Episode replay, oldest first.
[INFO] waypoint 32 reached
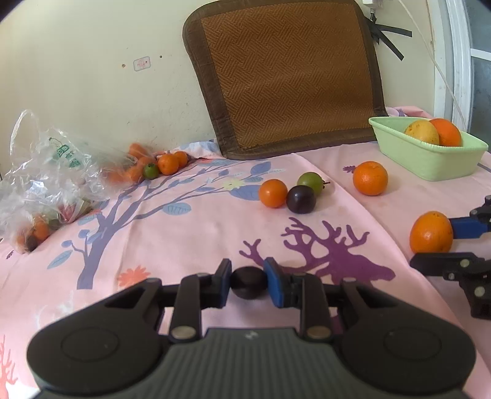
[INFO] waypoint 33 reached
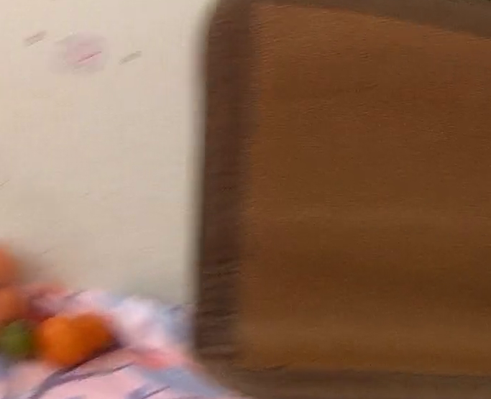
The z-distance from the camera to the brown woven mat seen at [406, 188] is 16.2 in.
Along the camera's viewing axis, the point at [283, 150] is 15.8 in out.
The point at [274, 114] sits 15.5 in from the camera.
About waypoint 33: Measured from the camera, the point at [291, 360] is 16.0 in away.
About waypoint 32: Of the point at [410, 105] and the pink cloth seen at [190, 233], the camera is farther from the point at [410, 105].
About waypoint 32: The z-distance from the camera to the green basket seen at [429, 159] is 8.3 in.
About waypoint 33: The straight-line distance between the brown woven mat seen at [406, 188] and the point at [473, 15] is 6.0 in.
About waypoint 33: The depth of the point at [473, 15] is 15.0 in.
